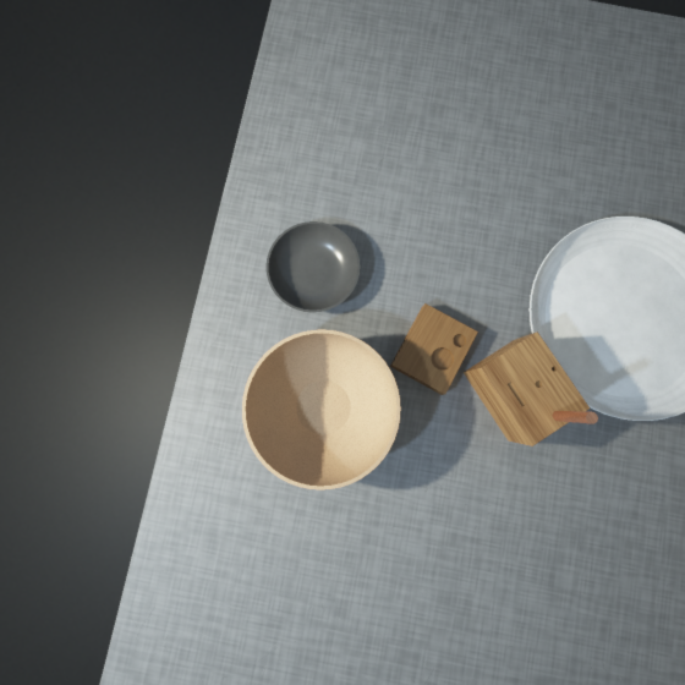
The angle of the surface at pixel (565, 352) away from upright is 90°.
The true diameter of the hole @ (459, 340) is 1.6 centimeters.
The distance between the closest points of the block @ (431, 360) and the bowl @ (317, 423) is 2.4 centimeters.
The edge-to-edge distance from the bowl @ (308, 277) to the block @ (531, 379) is 17.1 centimeters.
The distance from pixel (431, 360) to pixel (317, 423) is 16.0 centimeters.
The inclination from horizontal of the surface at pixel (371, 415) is 40°.
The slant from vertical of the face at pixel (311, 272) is 90°.
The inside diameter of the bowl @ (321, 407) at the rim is 16.4 centimeters.
